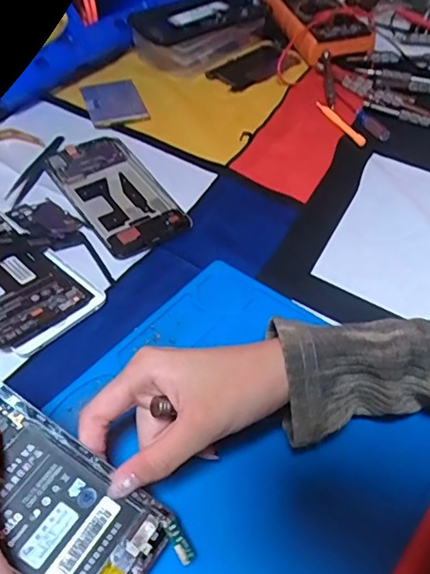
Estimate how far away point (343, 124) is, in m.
0.547
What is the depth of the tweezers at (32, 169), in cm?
48.8
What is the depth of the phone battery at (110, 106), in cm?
55.3
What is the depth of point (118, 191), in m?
0.459
